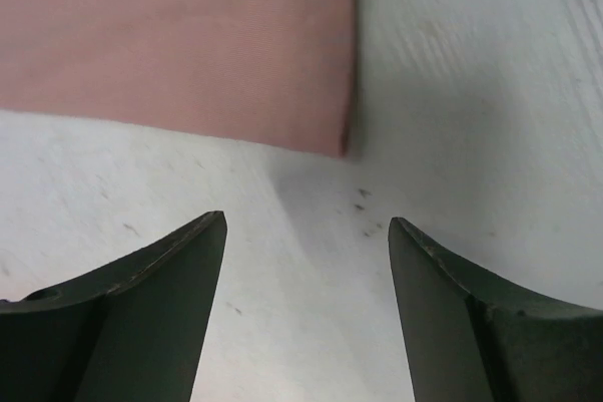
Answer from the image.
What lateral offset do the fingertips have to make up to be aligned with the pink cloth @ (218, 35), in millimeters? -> left 39
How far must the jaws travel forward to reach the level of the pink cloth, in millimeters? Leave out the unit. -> 71
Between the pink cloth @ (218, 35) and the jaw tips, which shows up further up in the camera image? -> the pink cloth @ (218, 35)
